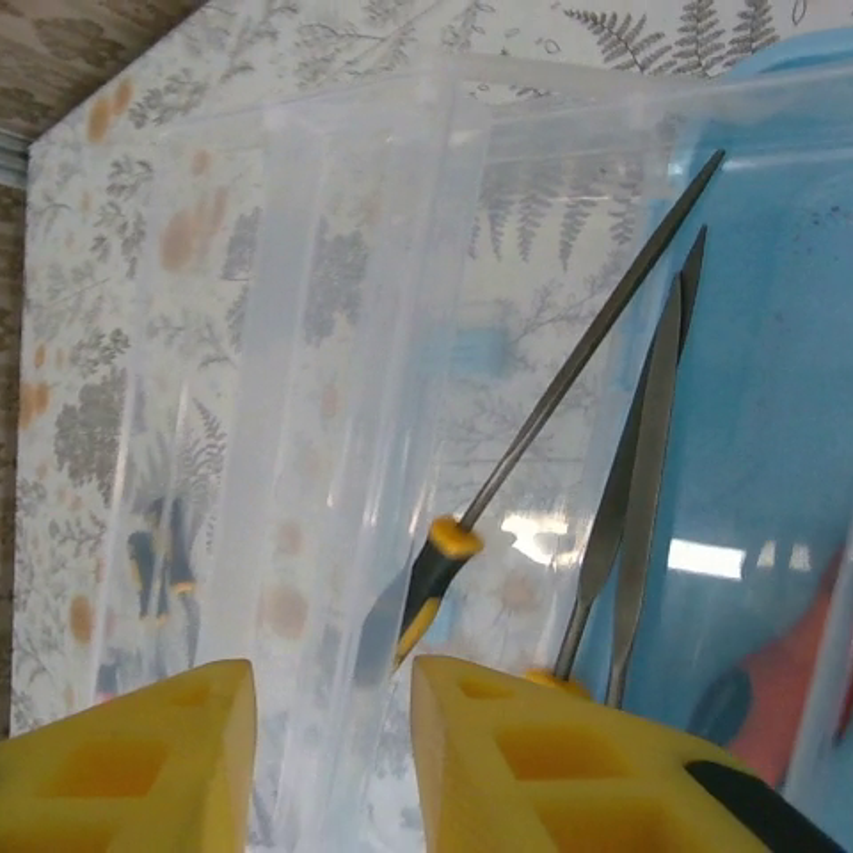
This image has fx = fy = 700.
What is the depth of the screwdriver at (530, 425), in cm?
18.3
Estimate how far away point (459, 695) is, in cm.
7.7
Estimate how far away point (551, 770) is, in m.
0.071
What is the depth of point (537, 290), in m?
0.272
